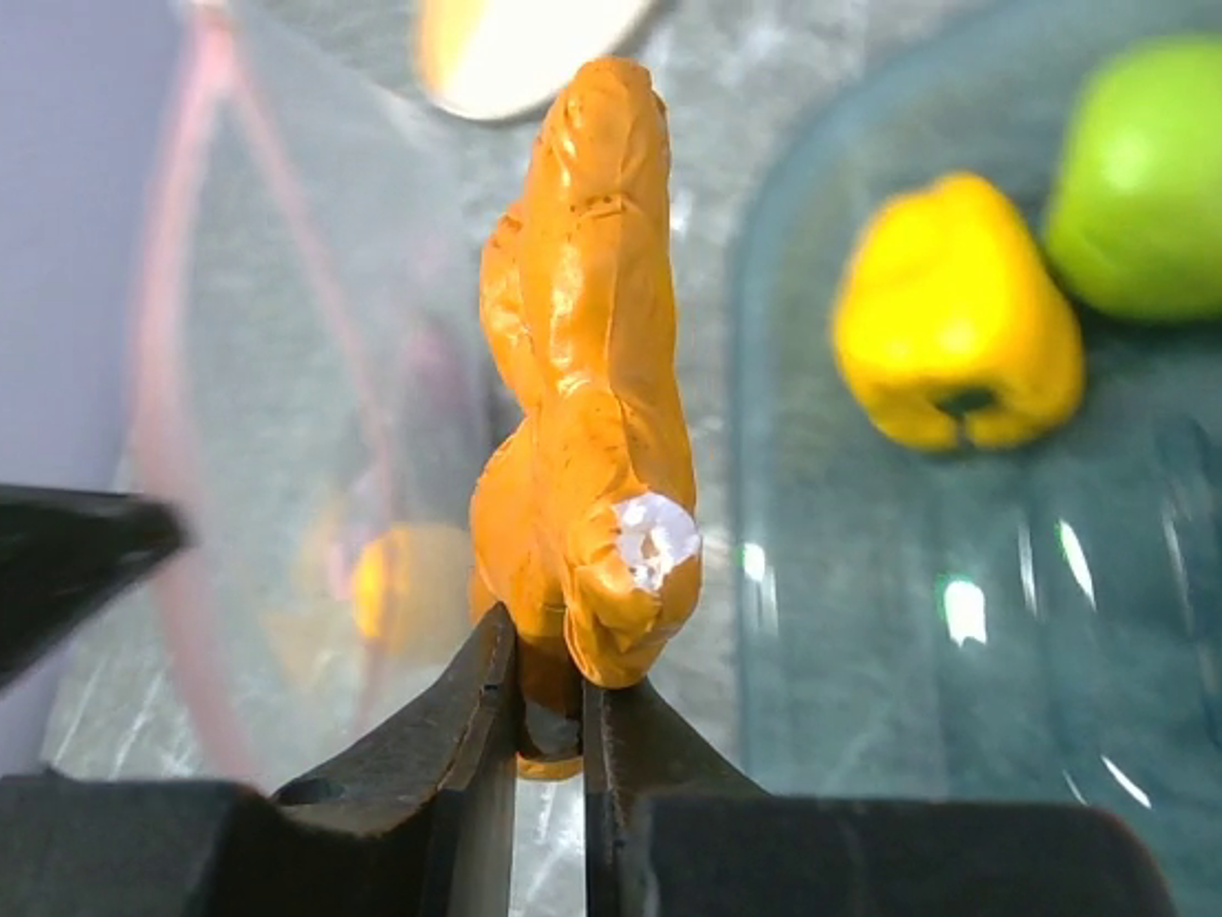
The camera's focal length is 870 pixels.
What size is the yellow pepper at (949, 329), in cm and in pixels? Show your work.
Physical size ≈ 9.7 cm
Edges: (883, 206), (1012, 445)
Size in the image = √((1012 - 883)² + (445 - 206)²) = 272 px
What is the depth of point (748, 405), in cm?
38.8
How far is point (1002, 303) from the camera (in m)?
0.261
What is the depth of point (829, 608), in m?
0.347
